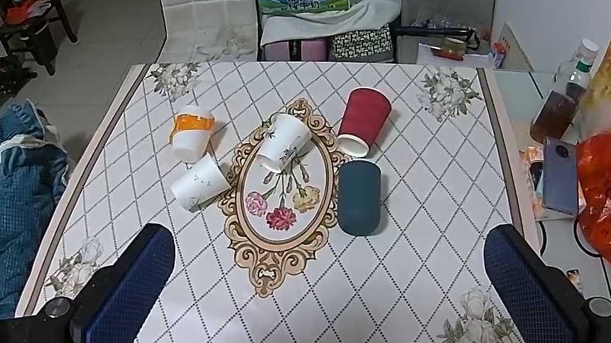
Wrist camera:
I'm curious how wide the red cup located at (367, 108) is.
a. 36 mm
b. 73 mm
b.
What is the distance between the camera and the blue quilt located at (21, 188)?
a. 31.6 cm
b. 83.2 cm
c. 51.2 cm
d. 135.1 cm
b.
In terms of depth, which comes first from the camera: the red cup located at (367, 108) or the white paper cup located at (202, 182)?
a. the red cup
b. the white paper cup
b.
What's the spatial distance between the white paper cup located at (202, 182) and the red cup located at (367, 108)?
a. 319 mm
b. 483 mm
a.
